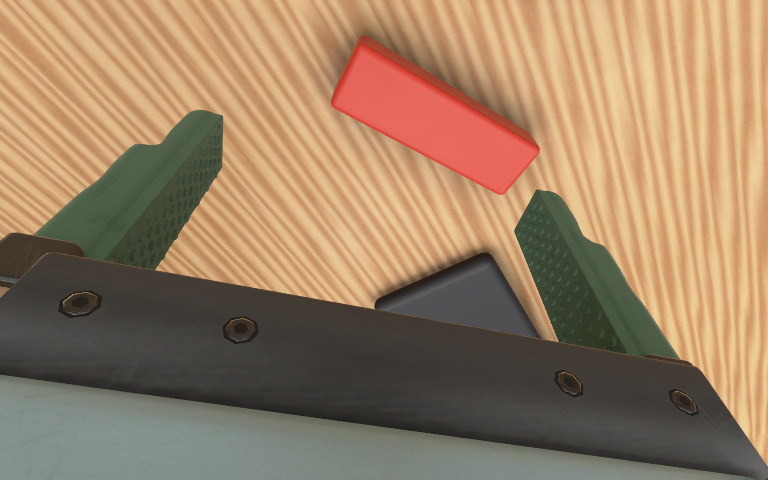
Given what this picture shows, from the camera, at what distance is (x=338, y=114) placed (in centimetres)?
34.3

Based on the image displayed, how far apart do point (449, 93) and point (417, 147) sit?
0.04 metres

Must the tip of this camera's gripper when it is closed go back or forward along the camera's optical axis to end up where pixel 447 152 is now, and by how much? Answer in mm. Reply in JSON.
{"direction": "forward", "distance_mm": 174}

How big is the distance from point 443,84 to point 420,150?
0.166 feet

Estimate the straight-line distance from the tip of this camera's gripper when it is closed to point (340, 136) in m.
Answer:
0.22

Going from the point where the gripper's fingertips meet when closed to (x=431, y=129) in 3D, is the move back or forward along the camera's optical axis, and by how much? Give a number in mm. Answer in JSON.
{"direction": "forward", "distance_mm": 163}

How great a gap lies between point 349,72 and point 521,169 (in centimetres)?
15.2

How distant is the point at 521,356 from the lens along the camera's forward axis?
68 millimetres

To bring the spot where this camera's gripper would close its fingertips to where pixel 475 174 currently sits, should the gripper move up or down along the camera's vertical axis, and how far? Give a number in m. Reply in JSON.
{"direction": "up", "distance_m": 0.030}

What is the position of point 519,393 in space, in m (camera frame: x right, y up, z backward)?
(0.020, -0.023, -0.062)

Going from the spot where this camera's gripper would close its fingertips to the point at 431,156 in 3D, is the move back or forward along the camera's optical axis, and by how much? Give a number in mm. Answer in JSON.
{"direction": "forward", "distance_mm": 177}

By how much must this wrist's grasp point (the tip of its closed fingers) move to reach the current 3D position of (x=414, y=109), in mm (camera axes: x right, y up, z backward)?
(23, 72, -154)

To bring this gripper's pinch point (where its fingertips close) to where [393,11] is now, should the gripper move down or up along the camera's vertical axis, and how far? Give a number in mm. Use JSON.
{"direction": "up", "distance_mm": 139}

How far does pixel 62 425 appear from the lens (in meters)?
0.04

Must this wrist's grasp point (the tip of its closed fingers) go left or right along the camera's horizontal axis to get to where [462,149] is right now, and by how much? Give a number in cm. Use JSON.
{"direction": "right", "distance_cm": 6.1}

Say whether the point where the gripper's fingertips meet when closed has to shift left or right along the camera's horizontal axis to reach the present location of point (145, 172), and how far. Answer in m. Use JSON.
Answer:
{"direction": "left", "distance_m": 0.057}

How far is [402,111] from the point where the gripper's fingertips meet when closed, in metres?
0.17

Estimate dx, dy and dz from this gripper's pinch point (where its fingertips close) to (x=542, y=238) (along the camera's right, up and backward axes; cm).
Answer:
(5.4, -2.2, 0.9)

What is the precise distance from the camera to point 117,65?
0.32 m

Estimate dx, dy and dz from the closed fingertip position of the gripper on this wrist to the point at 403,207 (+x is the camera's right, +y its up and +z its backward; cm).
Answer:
(1.9, 0.8, -24.7)
